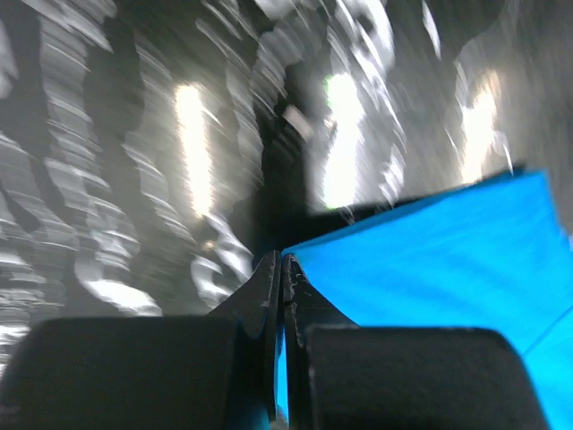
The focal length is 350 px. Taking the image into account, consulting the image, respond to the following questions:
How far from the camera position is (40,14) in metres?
0.122

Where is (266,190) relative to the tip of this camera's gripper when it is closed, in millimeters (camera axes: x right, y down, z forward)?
(-7, -31, 3)

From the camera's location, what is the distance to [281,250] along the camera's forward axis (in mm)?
165

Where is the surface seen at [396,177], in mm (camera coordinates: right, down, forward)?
(47, -18, 151)

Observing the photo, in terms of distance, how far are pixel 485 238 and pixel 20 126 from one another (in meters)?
0.203

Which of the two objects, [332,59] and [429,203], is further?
[429,203]

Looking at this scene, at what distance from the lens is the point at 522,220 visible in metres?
0.154

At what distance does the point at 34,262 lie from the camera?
0.164m

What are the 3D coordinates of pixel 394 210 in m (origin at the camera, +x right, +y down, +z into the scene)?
(0.048, -0.003, 0.157)

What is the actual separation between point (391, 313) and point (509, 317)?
63 millimetres

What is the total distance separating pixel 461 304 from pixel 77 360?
0.590 feet

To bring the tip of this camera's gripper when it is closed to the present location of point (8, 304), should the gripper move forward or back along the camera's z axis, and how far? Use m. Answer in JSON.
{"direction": "forward", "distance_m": 0.025}

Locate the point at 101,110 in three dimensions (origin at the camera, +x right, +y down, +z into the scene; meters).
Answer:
(-0.073, -0.042, 0.136)

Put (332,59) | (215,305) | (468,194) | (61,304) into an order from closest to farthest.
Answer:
(215,305)
(332,59)
(468,194)
(61,304)

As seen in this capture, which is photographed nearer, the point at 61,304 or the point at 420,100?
the point at 420,100

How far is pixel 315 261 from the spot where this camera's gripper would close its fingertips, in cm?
1.9

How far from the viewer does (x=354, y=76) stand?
134 mm

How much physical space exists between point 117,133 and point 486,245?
0.168 meters

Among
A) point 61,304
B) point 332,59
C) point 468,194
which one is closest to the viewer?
point 332,59

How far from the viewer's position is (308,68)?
13.2 centimetres

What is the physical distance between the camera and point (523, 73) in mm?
135

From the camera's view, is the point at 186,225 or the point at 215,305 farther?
the point at 186,225

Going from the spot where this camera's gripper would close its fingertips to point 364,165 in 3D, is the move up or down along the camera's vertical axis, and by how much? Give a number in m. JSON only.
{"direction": "up", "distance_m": 0.042}

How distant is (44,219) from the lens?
155 mm

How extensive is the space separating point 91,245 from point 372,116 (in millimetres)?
138

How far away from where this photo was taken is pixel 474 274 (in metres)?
0.166

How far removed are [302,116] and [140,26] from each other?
6.7 cm
